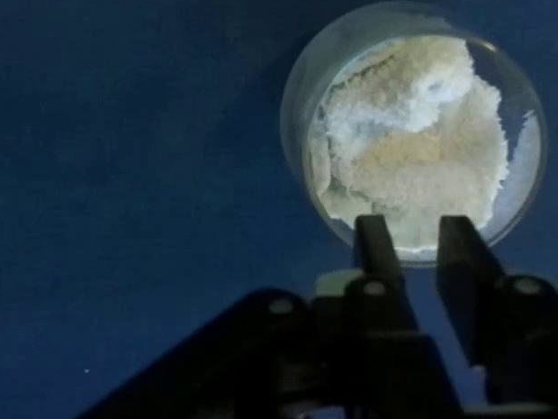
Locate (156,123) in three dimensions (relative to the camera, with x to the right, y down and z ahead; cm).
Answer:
(-5.6, -4.0, 30.3)

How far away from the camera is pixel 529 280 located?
0.424 feet

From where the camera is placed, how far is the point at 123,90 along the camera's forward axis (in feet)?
0.98

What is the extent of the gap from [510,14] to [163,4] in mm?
151

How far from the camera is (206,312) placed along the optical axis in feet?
1.10

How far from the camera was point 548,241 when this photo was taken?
31.8 centimetres

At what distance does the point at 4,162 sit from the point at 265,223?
0.411 feet

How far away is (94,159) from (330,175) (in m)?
0.15

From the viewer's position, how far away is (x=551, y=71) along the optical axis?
0.29 m

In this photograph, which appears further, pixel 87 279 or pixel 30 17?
pixel 87 279

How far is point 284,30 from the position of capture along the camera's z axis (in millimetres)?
287

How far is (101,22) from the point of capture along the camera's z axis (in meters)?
0.29

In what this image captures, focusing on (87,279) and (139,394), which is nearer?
(139,394)

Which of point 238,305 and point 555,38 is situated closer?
point 238,305

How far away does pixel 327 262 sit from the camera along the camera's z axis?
325mm

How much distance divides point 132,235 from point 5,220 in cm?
6.1

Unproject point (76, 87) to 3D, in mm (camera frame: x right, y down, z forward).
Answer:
(-92, -55, 299)
